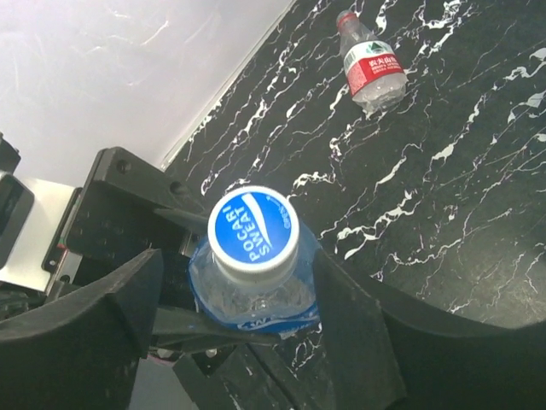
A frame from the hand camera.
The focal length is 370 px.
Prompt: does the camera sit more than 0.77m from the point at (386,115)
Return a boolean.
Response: False

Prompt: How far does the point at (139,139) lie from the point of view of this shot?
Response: 0.710m.

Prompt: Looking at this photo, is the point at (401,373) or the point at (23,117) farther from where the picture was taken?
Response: The point at (23,117).

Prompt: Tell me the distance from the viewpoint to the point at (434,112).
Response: 0.508m.

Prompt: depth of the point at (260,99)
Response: 0.648m.

